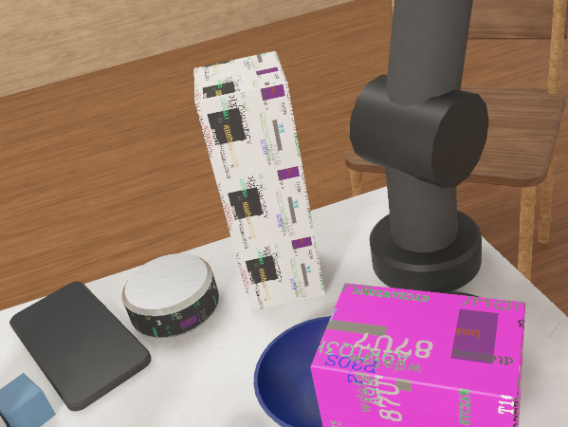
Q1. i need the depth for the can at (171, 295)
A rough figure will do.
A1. 56 cm

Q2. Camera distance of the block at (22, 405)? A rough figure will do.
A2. 49 cm

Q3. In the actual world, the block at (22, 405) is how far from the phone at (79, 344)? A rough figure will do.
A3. 9 cm

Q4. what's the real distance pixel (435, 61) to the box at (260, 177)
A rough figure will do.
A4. 16 cm

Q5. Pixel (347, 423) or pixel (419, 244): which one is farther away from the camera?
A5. pixel (419, 244)

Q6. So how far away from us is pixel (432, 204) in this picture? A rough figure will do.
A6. 52 cm

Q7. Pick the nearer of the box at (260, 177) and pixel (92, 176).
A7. the box at (260, 177)

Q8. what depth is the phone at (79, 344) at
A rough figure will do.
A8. 57 cm

